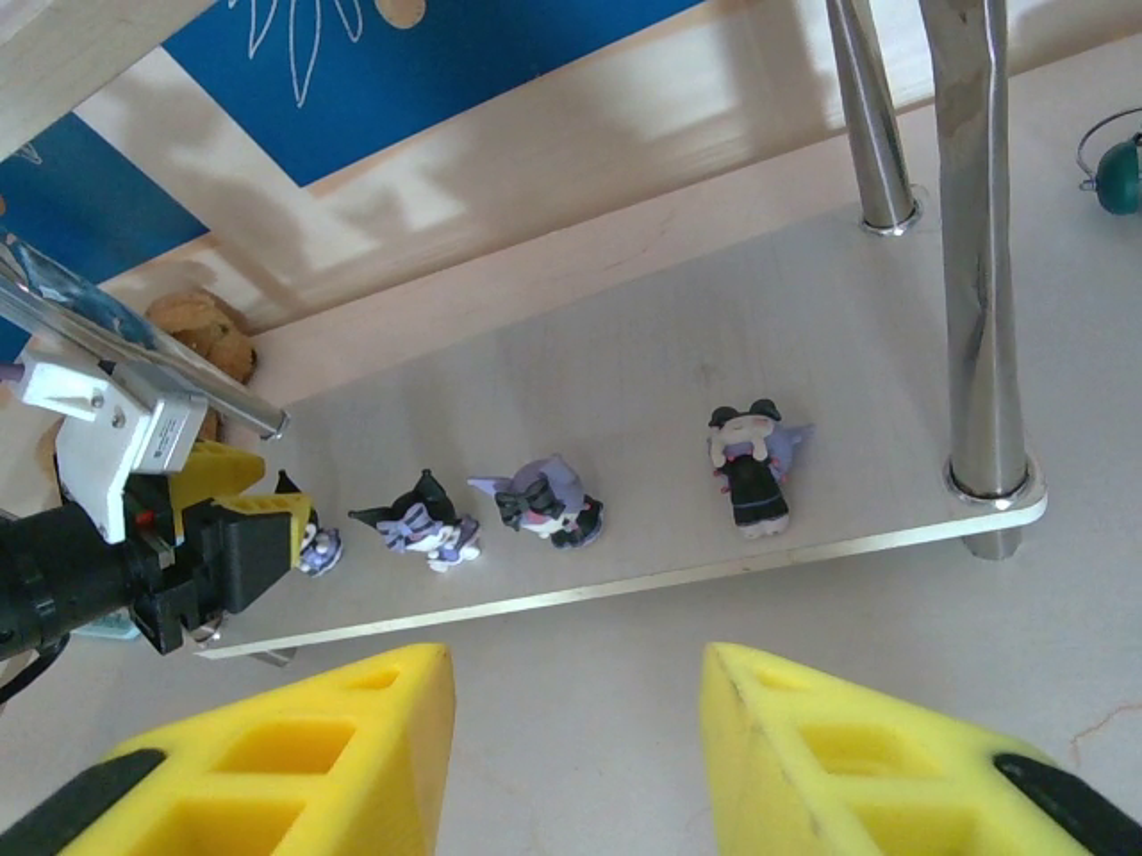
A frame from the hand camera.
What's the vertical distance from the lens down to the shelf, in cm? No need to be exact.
The camera is 29 cm above the shelf.
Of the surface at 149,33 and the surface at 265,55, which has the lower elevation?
The one that's lower is the surface at 265,55.
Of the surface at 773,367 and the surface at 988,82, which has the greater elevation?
The one that's higher is the surface at 988,82.
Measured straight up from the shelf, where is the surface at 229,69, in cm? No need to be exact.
The surface at 229,69 is 17 cm above the shelf.
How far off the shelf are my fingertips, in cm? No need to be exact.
To bring its tips level with the shelf, the hand must descend 21 cm.
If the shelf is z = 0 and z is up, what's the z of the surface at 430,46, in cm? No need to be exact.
Measured up from the shelf, the surface at 430,46 is at 11 cm.
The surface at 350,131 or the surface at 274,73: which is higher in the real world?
Of the surface at 350,131 and the surface at 274,73, the surface at 274,73 is higher.
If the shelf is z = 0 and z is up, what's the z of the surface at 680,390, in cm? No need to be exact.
Measured up from the shelf, the surface at 680,390 is at 0 cm.
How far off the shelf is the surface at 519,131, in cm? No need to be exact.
Measured up from the shelf, the surface at 519,131 is at 3 cm.
